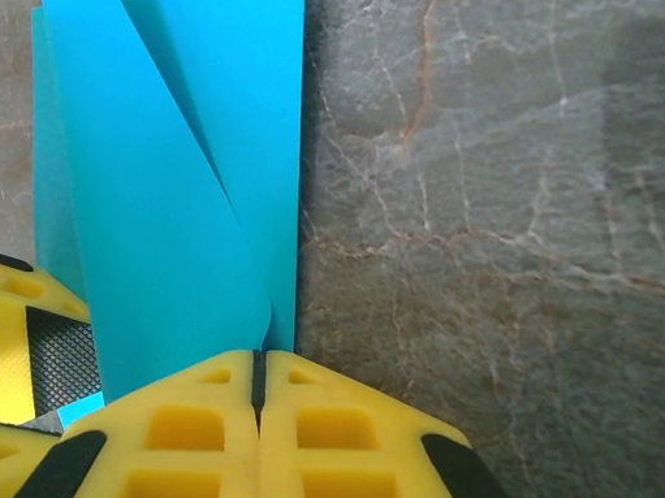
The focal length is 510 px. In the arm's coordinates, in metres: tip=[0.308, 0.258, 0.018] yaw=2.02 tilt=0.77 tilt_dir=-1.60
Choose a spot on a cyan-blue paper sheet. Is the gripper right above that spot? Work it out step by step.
Cyan-blue paper sheet: at (168, 95)
Where the gripper would land: (274, 372)
Error right in the picture ≈ -0.020 m
Error up in the picture ≈ 0.051 m
Picture right, in the arm's axes = (cos(yaw), sin(yaw)) = (cos(2.02), sin(2.02)) = (-0.434, 0.901)
Picture up, in the arm's axes = (-sin(yaw), cos(yaw)) = (-0.901, -0.434)
Move = error right × picture right + error up × picture up = -0.020 × (-0.434, 0.901) + 0.051 × (-0.901, -0.434) = (-0.037, -0.040) m
Goal = tip + move = (0.308, 0.258) + (-0.037, -0.040) = (0.271, 0.218) m
Distance to move = √((-0.037)² + (-0.040)²) = 0.054 m
Lined up (within 0.02 m)? 0.054 ≥ 0.02, so no
